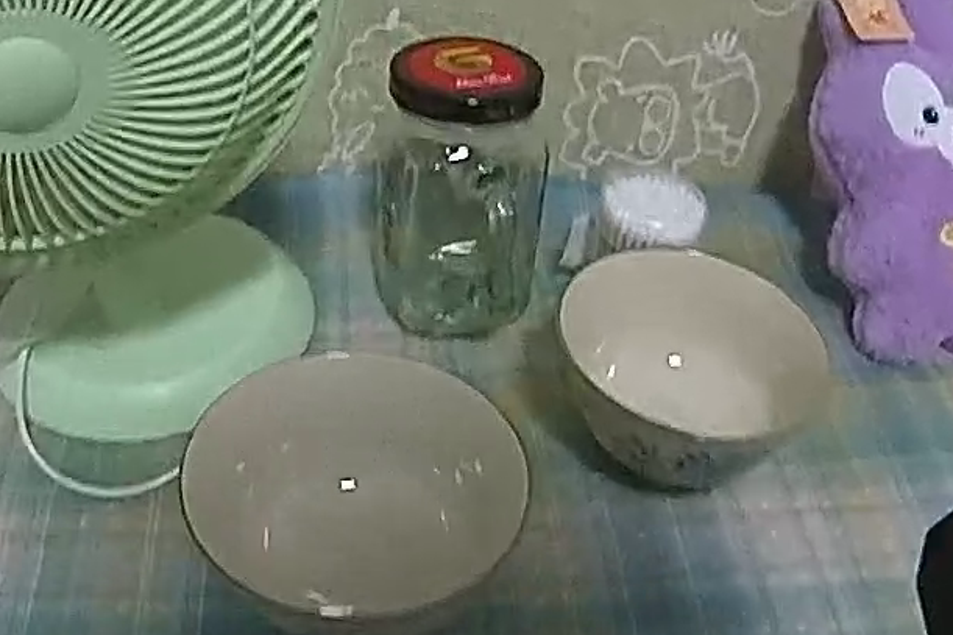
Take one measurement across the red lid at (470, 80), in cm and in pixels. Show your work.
Actual size ≈ 6.9 cm
Edges: (389, 80), (542, 80)
Size in pixels = 542 - 389 = 153 px
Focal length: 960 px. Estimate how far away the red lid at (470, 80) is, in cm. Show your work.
Depth = focal length * actual size / size in pixels = 960 * 6.9 / 153 = 43.3 cm
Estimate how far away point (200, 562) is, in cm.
39.6
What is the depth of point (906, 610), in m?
0.368
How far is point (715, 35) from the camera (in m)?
0.514
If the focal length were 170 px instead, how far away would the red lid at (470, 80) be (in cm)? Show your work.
Depth = focal length * actual size / size in pixels = 170 * 6.9 / 153 = 7.7 cm
